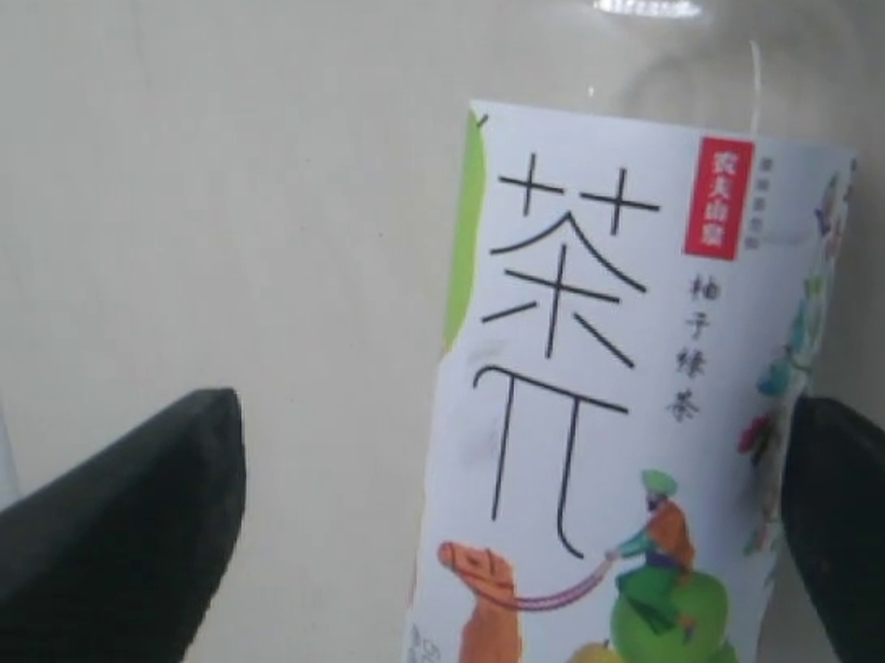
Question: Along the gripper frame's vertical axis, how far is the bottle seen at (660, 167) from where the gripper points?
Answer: 1.6 in up

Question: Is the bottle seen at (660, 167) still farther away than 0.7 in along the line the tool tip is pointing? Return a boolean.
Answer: False

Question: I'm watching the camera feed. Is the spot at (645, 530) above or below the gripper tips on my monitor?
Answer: Below

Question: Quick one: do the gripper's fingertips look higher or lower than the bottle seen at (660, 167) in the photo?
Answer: Lower

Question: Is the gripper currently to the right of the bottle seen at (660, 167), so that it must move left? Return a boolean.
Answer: False

